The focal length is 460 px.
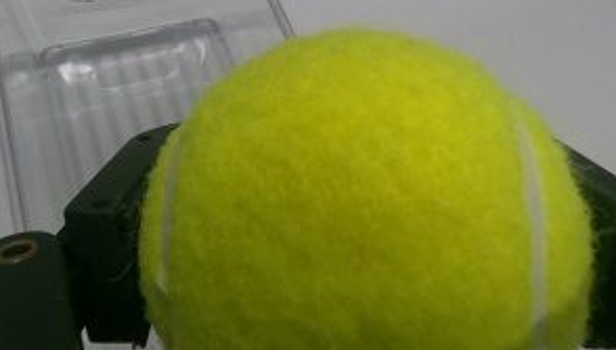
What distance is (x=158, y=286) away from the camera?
6.2cm

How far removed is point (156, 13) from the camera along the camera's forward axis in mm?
251

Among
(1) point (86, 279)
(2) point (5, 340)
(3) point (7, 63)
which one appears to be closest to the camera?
(2) point (5, 340)

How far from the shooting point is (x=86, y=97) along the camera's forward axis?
0.226 meters

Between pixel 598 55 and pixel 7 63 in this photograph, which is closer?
pixel 7 63

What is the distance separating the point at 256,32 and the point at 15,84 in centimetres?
13.0

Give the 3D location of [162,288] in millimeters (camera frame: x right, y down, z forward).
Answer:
(-20, 15, 62)

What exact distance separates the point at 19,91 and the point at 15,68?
1.4 centimetres

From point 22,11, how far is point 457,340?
0.841ft

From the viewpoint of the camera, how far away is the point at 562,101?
28.4 cm

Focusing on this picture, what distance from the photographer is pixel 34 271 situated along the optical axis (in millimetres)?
63

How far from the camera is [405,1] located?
0.291m

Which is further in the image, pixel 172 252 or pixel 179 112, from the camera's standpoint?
pixel 179 112

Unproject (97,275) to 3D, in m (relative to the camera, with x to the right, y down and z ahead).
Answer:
(-0.034, 0.016, 0.073)

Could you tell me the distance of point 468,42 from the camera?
0.287 meters

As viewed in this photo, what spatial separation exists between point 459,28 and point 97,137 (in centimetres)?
22.7

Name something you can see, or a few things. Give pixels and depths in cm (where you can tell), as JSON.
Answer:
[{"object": "clear plastic tray", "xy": [110, 55]}, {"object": "yellow-green tennis ball", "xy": [365, 223], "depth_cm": 5.3}]

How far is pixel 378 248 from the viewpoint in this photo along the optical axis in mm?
53
